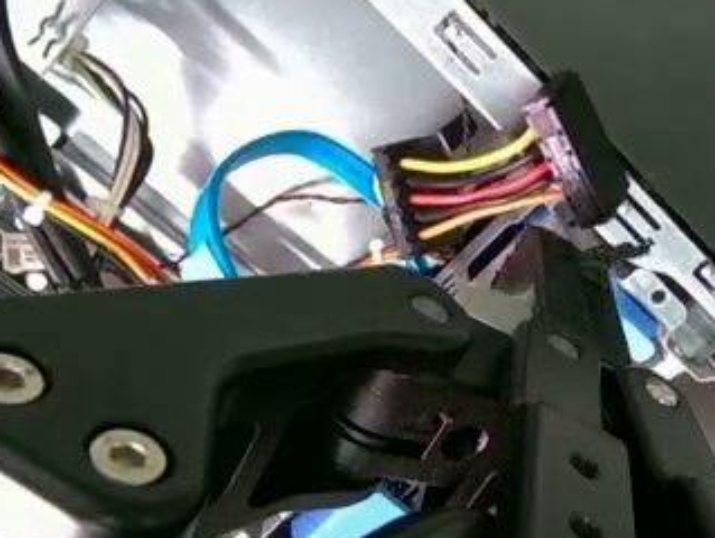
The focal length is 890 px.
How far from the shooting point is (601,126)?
6.17 inches

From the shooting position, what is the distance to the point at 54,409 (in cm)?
7.4

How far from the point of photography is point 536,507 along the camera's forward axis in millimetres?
79

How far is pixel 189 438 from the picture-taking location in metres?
0.077

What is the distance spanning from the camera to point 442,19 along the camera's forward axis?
0.160 m

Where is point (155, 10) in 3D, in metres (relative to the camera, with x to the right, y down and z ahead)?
(-0.068, -0.088, 0.327)

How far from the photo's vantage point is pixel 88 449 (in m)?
0.072

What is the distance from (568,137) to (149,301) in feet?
0.270

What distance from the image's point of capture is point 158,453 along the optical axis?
0.074m

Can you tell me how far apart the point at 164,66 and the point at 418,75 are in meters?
0.090

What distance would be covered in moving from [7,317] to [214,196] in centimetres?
9.0

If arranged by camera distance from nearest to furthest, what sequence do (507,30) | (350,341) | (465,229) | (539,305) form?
(350,341)
(539,305)
(507,30)
(465,229)

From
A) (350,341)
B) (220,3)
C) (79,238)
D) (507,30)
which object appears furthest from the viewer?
(220,3)

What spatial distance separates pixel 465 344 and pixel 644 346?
0.279 feet

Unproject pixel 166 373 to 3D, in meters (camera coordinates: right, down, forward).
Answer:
(-0.017, 0.010, 0.083)

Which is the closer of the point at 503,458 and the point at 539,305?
the point at 503,458

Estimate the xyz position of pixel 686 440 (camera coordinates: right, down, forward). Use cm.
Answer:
(4.4, 2.3, 11.2)

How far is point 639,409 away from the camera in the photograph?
11.5cm

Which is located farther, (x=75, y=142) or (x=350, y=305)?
(x=75, y=142)

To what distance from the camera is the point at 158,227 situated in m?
0.353
